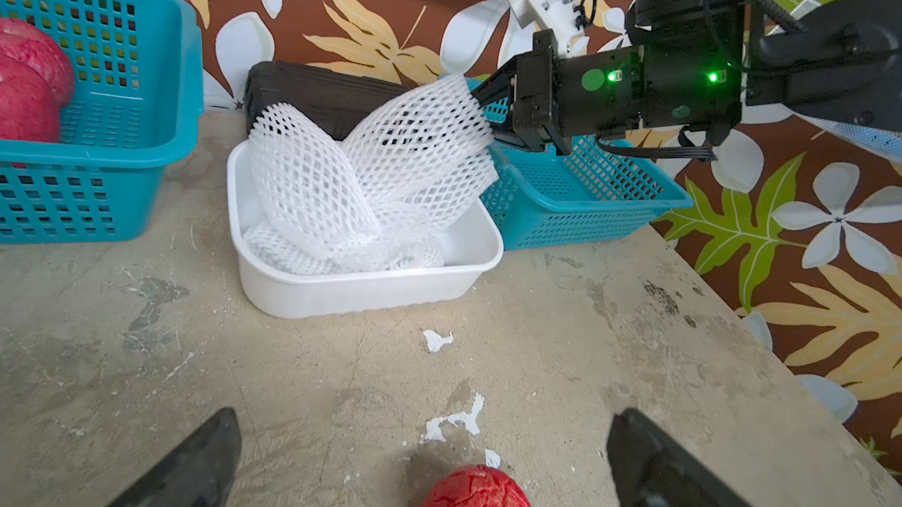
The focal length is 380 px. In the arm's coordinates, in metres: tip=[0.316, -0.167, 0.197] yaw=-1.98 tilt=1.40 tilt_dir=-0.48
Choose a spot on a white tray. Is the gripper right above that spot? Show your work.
White tray: at (286, 295)
Where the gripper would land: below the picture
Gap right in the picture ≈ -0.054 m
Gap up in the picture ≈ 0.137 m
Picture right, in the arm's axes = (cos(yaw), sin(yaw)) = (cos(-1.98), sin(-1.98)) = (-0.398, -0.917)
Picture up, in the arm's axes = (-sin(yaw), cos(yaw)) = (0.917, -0.398)
Move = gap right × picture right + gap up × picture up = -0.054 × (-0.398, -0.917) + 0.137 × (0.917, -0.398) = (0.147, -0.005) m
Goal = tip + move = (0.316, -0.167) + (0.147, -0.005) = (0.463, -0.172) m
Distance to move = √(0.147² + (-0.005)²) = 0.147 m
Lined up (within 0.02 m)? 0.147 ≥ 0.02, so no
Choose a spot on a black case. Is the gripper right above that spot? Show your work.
Black case: at (331, 96)
Where the gripper would land: below the picture
Gap right in the picture ≈ -0.081 m
Gap up in the picture ≈ 0.385 m
Picture right, in the arm's axes = (cos(yaw), sin(yaw)) = (cos(-1.98), sin(-1.98)) = (-0.398, -0.917)
Picture up, in the arm's axes = (-sin(yaw), cos(yaw)) = (0.917, -0.398)
Move = gap right × picture right + gap up × picture up = -0.081 × (-0.398, -0.917) + 0.385 × (0.917, -0.398) = (0.385, -0.079) m
Goal = tip + move = (0.316, -0.167) + (0.385, -0.079) = (0.701, -0.246) m
Distance to move = √(0.385² + (-0.079)²) = 0.393 m
Lined up (within 0.02 m)? 0.393 ≥ 0.02, so no
